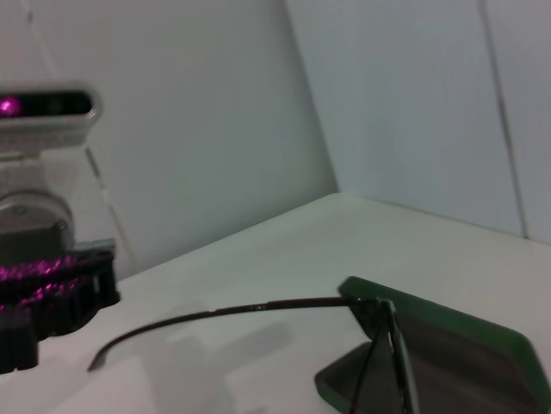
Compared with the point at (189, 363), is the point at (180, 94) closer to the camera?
No.
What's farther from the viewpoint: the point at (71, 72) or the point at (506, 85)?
The point at (71, 72).
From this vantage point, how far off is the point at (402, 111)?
674 mm.
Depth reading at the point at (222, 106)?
807 mm.
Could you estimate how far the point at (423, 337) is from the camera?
343 mm.
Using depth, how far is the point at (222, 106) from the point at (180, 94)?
68 mm.
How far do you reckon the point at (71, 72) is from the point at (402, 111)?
441 mm.
